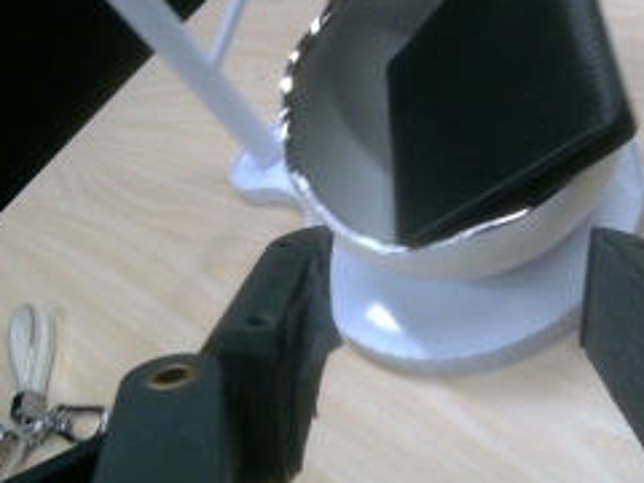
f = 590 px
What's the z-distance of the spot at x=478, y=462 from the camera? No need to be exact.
222 mm

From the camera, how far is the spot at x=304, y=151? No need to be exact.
230 mm

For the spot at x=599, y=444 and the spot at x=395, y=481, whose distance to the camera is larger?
The spot at x=395, y=481

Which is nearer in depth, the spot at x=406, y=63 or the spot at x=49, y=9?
The spot at x=406, y=63

